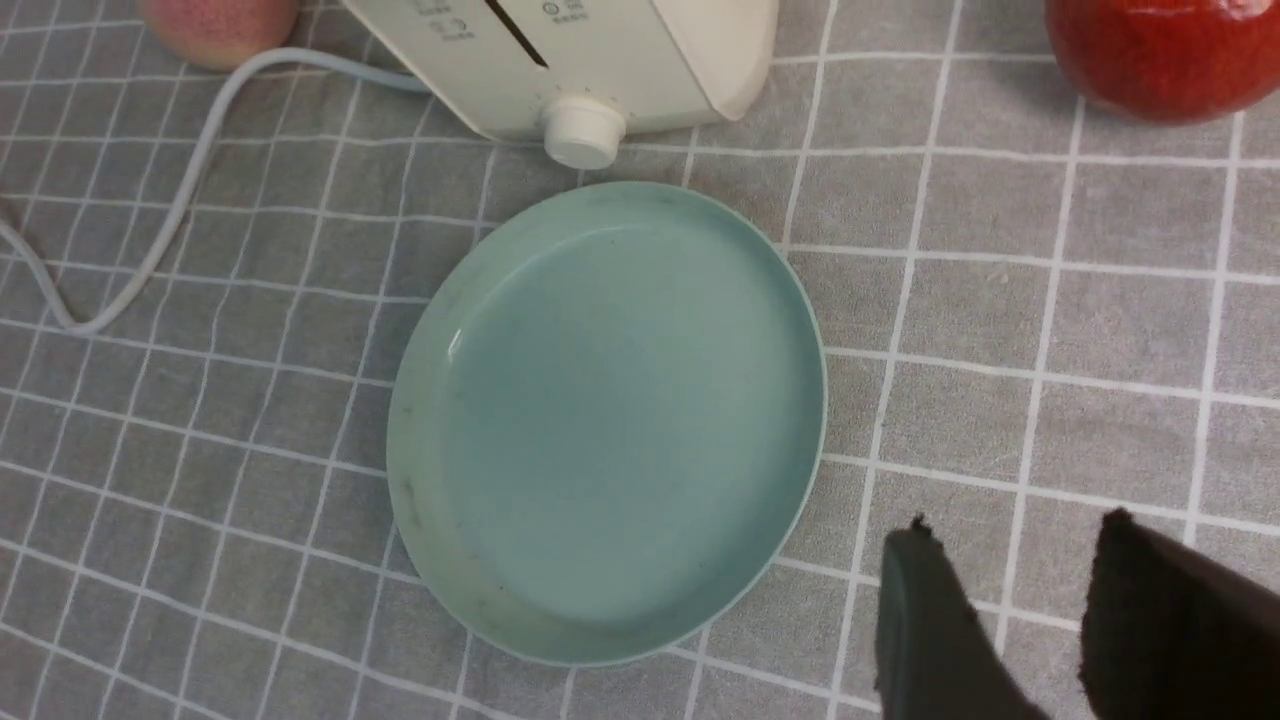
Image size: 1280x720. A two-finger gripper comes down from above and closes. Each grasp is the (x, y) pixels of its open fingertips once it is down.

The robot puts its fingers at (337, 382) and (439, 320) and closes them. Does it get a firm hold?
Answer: No

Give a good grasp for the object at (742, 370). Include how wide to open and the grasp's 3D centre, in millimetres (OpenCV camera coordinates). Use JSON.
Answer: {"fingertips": [[604, 262], [605, 173]], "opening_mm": 41, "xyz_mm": [-23, -68, 386]}

